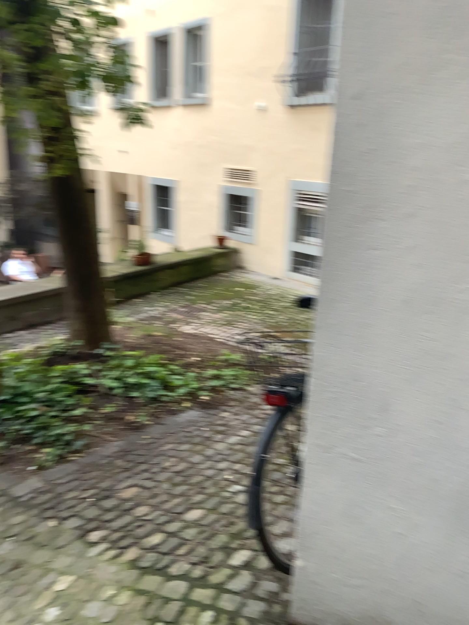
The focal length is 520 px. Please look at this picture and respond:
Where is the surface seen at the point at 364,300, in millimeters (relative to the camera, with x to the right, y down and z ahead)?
(347, -14, 1388)

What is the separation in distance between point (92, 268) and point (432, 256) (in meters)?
3.62

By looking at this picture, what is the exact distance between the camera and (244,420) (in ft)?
11.7

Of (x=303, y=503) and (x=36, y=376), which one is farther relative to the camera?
(x=36, y=376)

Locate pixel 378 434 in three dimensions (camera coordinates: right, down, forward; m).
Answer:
(0.41, 0.36, 1.46)

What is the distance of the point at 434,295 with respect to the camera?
1.29 metres

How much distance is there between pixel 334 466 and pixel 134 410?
2.32 meters

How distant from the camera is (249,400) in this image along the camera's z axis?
394 cm

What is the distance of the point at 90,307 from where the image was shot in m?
4.55

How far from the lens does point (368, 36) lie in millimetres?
1230

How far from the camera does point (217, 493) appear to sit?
103 inches

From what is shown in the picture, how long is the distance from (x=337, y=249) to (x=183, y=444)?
6.97ft

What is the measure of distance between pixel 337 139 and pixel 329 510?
3.59 feet

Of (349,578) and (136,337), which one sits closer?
(349,578)

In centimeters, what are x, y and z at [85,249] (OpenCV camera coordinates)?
(-125, -48, 441)

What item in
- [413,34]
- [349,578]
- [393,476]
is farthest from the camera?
[349,578]

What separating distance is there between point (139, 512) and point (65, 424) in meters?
1.11

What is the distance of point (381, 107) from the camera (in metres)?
1.25

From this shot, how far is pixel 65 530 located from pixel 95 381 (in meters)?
1.64

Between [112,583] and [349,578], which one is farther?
[112,583]

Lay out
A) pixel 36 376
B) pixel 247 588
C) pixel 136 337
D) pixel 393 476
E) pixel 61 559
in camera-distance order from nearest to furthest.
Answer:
pixel 393 476
pixel 247 588
pixel 61 559
pixel 36 376
pixel 136 337

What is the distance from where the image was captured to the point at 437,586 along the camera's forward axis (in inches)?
58.1

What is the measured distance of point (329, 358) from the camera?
1496 mm
